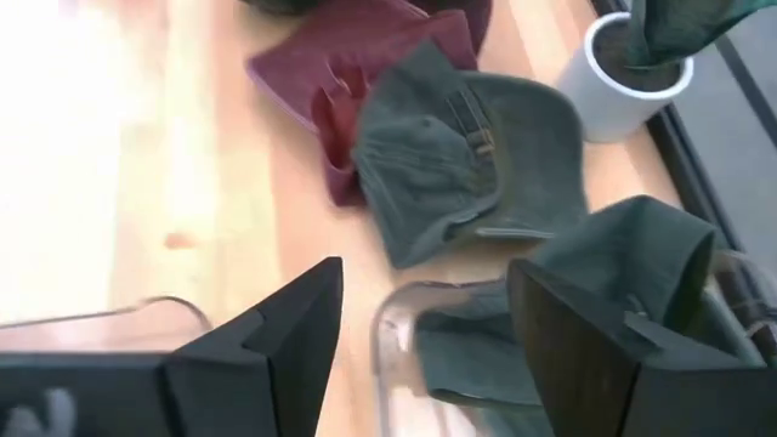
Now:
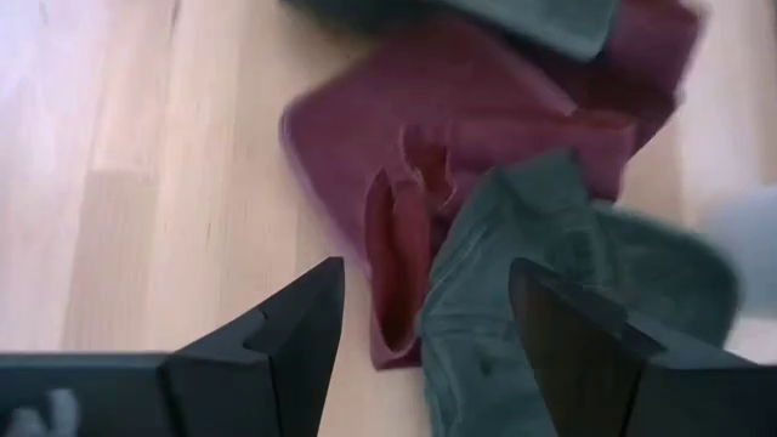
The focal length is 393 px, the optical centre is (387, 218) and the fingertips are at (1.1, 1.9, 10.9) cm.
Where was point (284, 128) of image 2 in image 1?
[249, 64]
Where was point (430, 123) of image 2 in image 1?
[345, 51]
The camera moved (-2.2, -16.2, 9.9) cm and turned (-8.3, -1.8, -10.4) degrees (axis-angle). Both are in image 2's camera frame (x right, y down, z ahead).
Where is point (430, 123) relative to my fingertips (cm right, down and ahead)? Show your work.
Match in image 1: (345, 51)
Lens distortion: small
Corrected for the turn = (345, 51) rotated by (8.3, 1.8, 10.4) degrees = (393, -25)
Disparity in y = -25 - 123 = -148 px
Pixels from centre = -25 - 218 = -243 px
Depth = (focal length * move down - pixels from centre * move ahead) / disparity = (393 * (-16.2) - (-243) * 9.9) / (-148) = (-6366.6 - (-2405.7)) / (-148) = -3960.9 / (-148) = 26.8 cm
Right of the camera = (x - centre x) * depth / focal length = (430 - 387) * 26.8 / 393 = 2.9 cm
Down from the camera = (y - centre y) * depth / focal length = (123 - 218) * 26.8 / 393 = -6.5 cm
From the fingertips = (right, down, depth) - fingertips = (2.9, -6.5, 26.8) - (1.1, 1.9, 10.9) = (1.8, -8.4, 15.9) cm
Between the fingers? no
